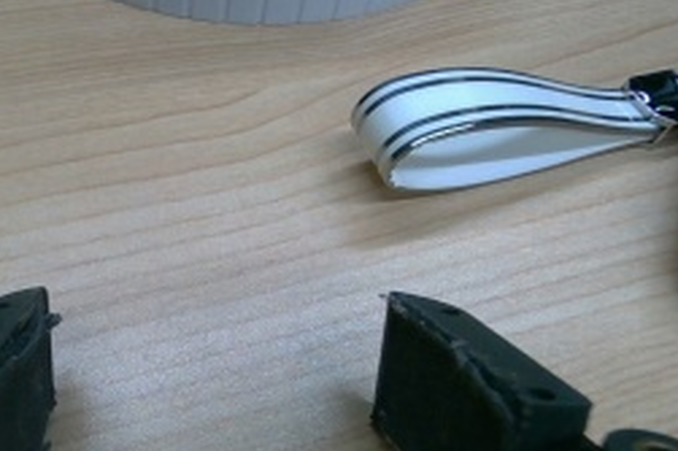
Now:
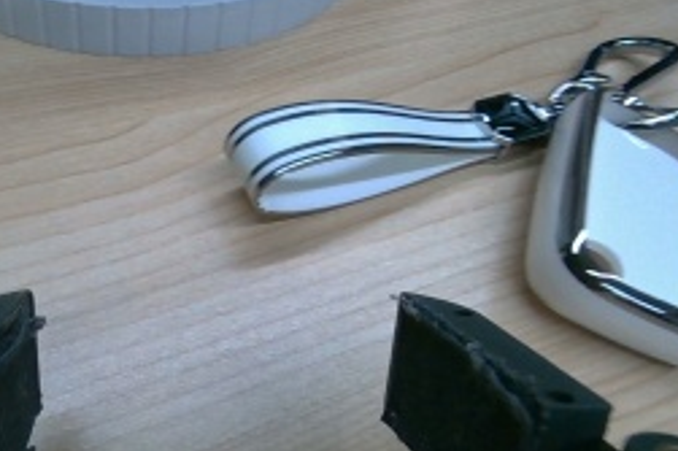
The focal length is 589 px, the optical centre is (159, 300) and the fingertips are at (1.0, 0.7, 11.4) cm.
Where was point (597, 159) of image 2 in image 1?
out of view
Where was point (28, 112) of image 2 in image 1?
[135, 76]
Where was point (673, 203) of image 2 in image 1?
out of view
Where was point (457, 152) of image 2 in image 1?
[611, 132]
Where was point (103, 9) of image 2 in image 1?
out of view
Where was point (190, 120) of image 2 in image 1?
[306, 90]
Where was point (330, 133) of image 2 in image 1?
[467, 104]
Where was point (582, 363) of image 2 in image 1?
out of view
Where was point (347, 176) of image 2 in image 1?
[485, 153]
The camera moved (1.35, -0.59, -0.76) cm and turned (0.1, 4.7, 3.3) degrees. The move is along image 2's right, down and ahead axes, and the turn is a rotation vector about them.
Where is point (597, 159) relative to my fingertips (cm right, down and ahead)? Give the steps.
In image 1: out of view, so can't triangulate
Estimated depth ≈ 13.9 cm
Right of the camera ≈ 10.5 cm
Down from the camera ≈ -3.4 cm
From the fingertips = (right, down, depth) − fingertips = (10.5, -3.4, 13.9) − (1.0, 0.7, 11.4) = (9.5, -4.1, 2.5) cm
If I closed now, would that point be between the fingertips? no
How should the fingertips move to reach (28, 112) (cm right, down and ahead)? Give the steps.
In image 1: (135, 76)
Lens distortion: small
Corrected for the turn = (135, 76) rotated by (-0.1, -4.7, -3.3) degrees = (73, 79)
Parallax in x = 73 − 28 = 45 px
Pixels from centre = 73 − 159 = -86 px
Depth = (focal length × move right − pixels from centre × move ahead) / parallax = (589 × 1.35 − (-86) × (-0.76)) / 45 = (795.15 − 65.36) / 45 = 729.79 / 45 = 16.2 cm
Right of the camera = (x − centre x) × depth / focal length = (28 − 159) × 16.2 / 589 = -3.6 cm
Down from the camera = (y − centre y) × depth / focal length = (112 − 300) × 16.2 / 589 = -5.2 cm
From the fingertips = (right, down, depth) − fingertips = (-3.6, -5.2, 16.2) − (1.0, 0.7, 11.4) = (-4.6, -5.9, 4.8) cm
If I closed now, would that point be between the fingertips? no
